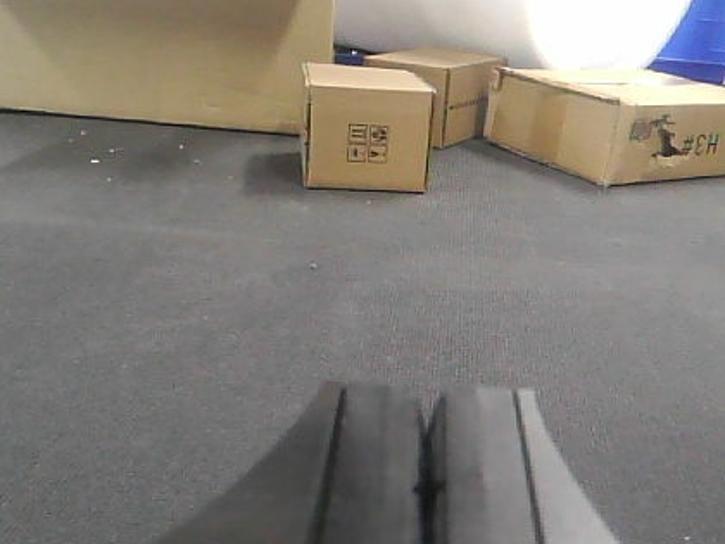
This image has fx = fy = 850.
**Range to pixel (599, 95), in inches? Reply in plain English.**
Its depth is about 34.3 inches.

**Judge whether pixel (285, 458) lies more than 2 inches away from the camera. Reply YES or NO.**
YES

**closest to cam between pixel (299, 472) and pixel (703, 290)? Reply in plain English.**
Pixel (299, 472) is closer.

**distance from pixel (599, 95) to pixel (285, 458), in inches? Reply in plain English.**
~32.9 inches

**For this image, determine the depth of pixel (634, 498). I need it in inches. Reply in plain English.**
It's roughly 14.2 inches from the lens.

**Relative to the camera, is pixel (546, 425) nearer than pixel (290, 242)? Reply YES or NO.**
YES

